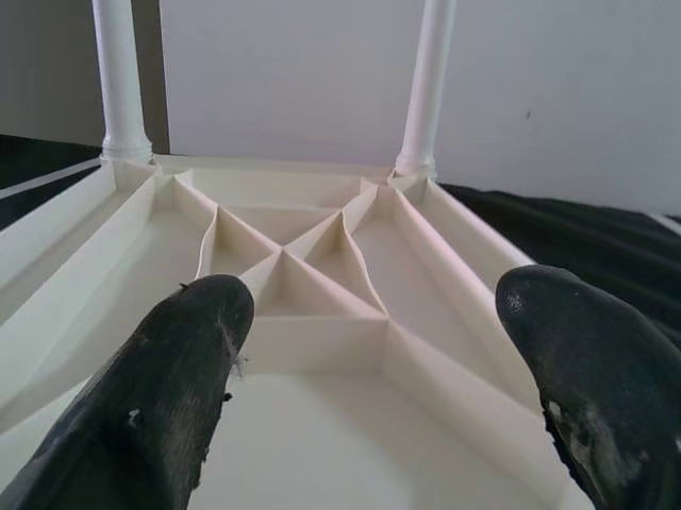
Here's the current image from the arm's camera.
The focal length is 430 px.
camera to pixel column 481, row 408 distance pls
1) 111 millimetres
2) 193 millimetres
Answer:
2) 193 millimetres
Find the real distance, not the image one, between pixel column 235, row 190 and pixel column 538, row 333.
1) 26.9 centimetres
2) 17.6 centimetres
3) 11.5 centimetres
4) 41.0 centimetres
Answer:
4) 41.0 centimetres
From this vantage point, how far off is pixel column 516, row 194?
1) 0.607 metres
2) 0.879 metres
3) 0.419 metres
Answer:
1) 0.607 metres
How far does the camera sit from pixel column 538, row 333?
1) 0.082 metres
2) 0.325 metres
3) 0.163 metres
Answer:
1) 0.082 metres
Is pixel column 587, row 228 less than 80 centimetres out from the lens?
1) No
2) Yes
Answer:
2) Yes
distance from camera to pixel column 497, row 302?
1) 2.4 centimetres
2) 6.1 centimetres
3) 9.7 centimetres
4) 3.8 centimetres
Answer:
3) 9.7 centimetres
